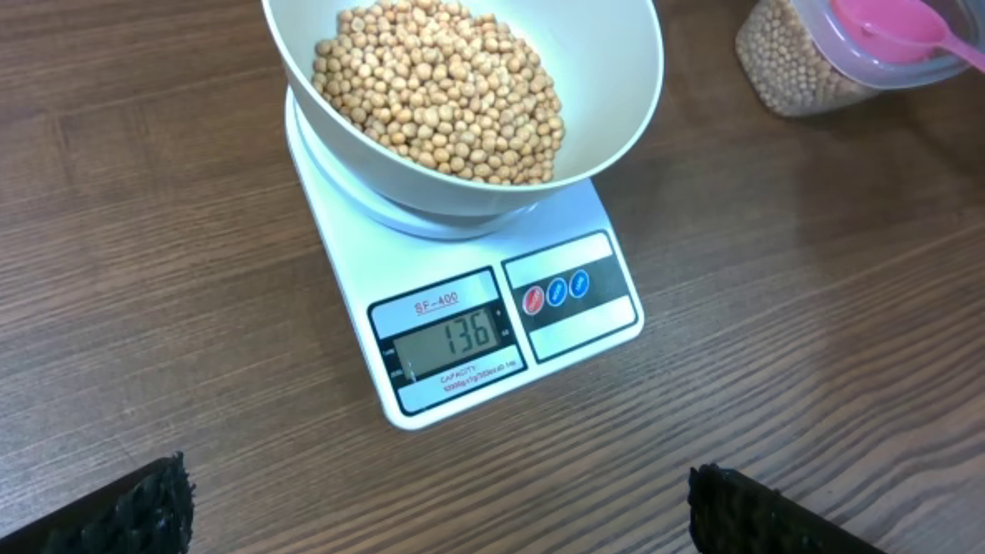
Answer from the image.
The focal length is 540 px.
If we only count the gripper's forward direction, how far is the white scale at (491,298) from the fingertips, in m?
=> 0.173
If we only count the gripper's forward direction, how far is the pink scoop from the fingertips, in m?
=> 0.318
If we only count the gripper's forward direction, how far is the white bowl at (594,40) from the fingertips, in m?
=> 0.222
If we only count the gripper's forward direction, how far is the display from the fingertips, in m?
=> 0.159
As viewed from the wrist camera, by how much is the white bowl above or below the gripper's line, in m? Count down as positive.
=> -0.071
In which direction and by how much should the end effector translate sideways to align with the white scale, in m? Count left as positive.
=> -0.019
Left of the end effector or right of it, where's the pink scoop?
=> right
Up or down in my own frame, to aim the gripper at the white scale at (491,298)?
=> down
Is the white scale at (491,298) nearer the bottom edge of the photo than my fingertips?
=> no
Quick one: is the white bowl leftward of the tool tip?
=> no
